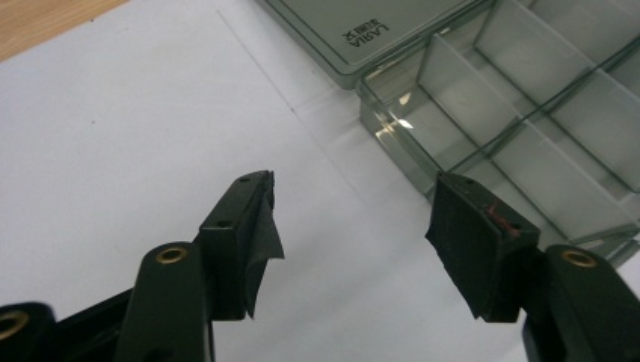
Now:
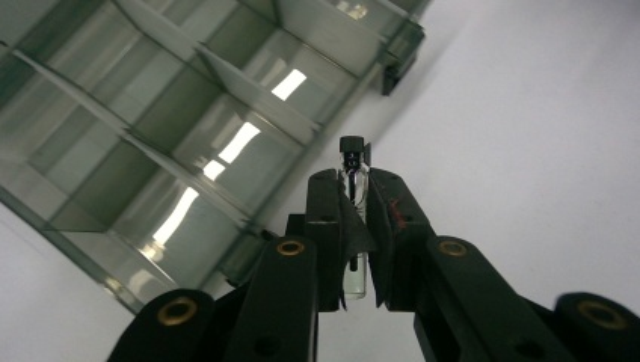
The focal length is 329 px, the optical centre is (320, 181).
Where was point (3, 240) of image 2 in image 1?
[329, 177]
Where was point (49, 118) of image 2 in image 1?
[384, 91]
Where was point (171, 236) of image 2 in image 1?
hidden
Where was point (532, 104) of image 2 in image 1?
out of view
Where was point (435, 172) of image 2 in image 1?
out of view
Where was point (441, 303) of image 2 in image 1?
on the gripper
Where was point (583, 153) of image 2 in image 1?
out of view
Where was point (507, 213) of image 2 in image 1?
out of view
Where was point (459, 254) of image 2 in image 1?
on the gripper
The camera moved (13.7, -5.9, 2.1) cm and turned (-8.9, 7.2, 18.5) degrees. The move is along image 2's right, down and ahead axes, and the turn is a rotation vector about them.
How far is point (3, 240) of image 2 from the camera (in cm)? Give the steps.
Match in image 1: (329, 177)
Lens distortion: small
Without the rotation = (329, 177) rotated by (8.9, -7.2, -18.5) degrees = (278, 130)
Shift in x = 278 − 3 = 275 px
Pixels from centre = 278 − 320 = -42 px
Depth = (focal length × move right − pixels from centre × move ahead) / shift = (329 × 13.7 − (-42) × 2.1) / 275 = (4507.3 − (-88.2)) / 275 = 4595.5 / 275 = 16.7 cm
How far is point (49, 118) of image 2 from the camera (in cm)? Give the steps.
Match in image 1: (384, 91)
Lens distortion: small
Without the rotation = (384, 91) rotated by (8.9, -7.2, -18.5) degrees = (303, 25)
Shift in x = 303 − 49 = 254 px
Pixels from centre = 303 − 320 = -17 px
Depth = (focal length × move right − pixels from centre × move ahead) / shift = (329 × 13.7 − (-17) × 2.1) / 254 = (4507.3 − (-35.7)) / 254 = 4543 / 254 = 17.9 cm
